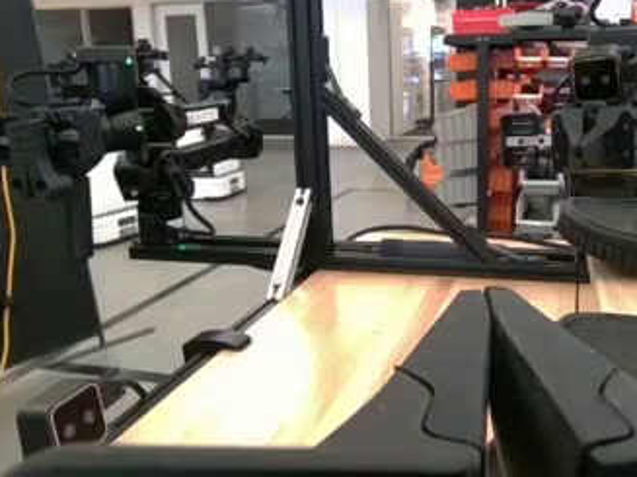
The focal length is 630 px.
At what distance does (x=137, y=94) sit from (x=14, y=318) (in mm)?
1841

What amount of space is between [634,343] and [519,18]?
2.25 m

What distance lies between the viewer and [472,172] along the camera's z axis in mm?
2676

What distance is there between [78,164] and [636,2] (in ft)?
6.59

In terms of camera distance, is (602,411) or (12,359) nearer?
(602,411)

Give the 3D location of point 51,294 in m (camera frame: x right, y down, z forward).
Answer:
(-0.969, 0.204, 2.522)

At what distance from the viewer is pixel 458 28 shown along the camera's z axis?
2501 millimetres

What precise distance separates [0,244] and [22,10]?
2.669ft

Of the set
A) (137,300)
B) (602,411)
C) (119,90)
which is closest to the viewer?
(602,411)

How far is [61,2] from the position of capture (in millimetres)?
5187

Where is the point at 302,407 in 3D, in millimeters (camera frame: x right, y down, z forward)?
(-10, 131, 503)

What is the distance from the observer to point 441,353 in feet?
0.25

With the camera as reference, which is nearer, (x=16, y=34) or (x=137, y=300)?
(x=16, y=34)

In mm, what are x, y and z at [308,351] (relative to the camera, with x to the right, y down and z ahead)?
(-6, 104, 598)

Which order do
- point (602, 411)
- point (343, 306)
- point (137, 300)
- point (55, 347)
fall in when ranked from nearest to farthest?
point (602, 411), point (343, 306), point (55, 347), point (137, 300)

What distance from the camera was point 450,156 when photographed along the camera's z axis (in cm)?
276.3

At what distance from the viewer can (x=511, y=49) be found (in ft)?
7.62

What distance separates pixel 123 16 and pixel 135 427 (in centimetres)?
518.7

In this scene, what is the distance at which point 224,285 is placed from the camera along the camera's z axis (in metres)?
3.25

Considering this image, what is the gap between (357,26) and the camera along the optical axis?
4851mm

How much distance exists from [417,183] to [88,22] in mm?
5098

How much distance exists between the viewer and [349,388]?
0.53m
